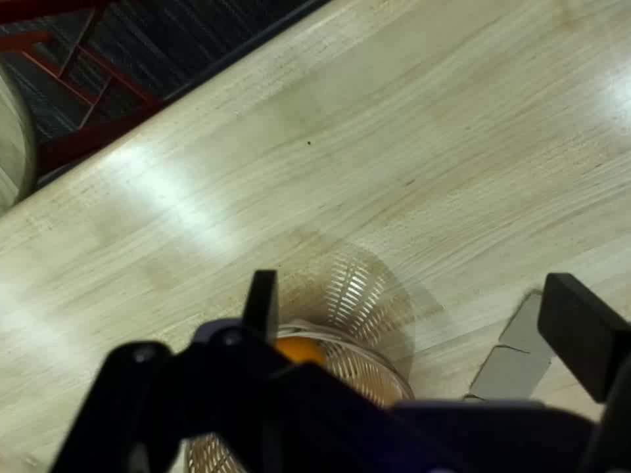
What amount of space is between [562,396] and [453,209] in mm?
179

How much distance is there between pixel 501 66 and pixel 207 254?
0.218 meters

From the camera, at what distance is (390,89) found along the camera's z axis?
275mm

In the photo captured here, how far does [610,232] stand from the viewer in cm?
30.1

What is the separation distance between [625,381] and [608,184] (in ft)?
0.774

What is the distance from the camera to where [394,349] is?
0.357 m

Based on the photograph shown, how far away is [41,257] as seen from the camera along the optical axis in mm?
347

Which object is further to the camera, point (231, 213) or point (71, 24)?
point (71, 24)

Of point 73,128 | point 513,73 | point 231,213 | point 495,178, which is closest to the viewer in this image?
point 513,73

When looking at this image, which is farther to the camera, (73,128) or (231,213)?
(73,128)

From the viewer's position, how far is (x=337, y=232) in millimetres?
319

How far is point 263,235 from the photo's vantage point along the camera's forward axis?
0.325 m

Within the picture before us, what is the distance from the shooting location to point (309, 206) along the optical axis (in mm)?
312

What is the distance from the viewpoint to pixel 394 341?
1.162ft

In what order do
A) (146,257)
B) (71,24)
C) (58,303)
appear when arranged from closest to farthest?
(146,257)
(58,303)
(71,24)

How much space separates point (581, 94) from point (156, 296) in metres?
0.305

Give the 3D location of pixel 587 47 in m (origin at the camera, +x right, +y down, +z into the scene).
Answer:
(0.146, -0.101, 0.257)

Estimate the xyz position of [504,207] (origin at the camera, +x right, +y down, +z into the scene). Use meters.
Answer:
(0.118, -0.018, 0.301)

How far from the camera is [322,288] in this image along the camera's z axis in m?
0.339

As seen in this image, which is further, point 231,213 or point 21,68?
point 21,68

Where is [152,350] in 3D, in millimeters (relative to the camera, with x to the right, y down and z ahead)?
(-36, 25, 106)

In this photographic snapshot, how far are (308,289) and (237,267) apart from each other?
0.052 metres

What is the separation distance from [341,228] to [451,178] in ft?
0.251
